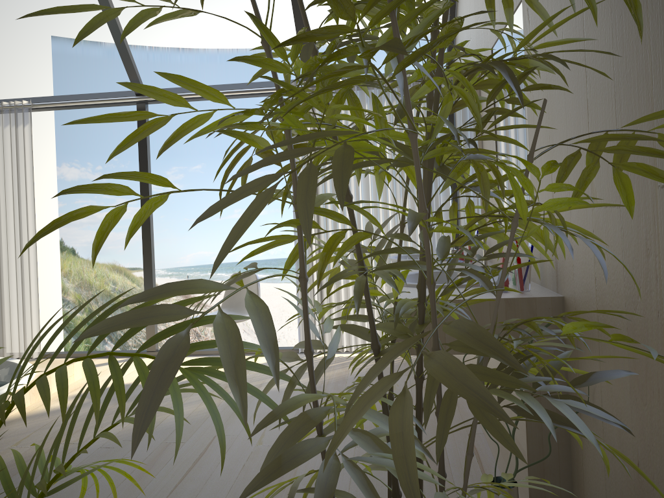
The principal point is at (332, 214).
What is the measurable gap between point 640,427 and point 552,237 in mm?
743

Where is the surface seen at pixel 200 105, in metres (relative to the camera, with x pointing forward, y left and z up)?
(14.68, 3.36, 2.79)

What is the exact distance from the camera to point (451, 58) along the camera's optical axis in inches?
34.4

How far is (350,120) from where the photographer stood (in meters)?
0.60

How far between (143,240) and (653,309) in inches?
161

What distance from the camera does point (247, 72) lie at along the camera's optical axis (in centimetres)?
1487

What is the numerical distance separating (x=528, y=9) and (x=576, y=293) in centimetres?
105

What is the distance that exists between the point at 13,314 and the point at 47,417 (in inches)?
67.8

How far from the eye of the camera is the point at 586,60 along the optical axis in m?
1.51

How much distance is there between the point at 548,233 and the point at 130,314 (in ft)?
1.89

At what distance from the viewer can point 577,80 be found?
159 centimetres

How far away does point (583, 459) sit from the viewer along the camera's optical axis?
1.67m

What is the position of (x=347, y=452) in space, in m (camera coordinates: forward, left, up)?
(2.57, -0.07, -1.06)

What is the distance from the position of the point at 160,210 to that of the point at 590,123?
45.2 ft

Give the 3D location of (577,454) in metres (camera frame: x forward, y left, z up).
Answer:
(1.73, -0.74, -0.72)

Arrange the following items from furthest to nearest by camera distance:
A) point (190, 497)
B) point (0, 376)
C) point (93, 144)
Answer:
point (93, 144) → point (0, 376) → point (190, 497)

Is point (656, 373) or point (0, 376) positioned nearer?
point (656, 373)

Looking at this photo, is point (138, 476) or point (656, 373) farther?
point (138, 476)

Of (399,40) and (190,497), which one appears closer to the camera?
(399,40)

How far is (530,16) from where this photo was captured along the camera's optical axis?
2.06 metres

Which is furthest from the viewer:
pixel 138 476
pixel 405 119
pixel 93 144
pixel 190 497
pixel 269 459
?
pixel 93 144

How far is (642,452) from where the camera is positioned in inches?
50.0

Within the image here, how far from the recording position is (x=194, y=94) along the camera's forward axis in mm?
4460
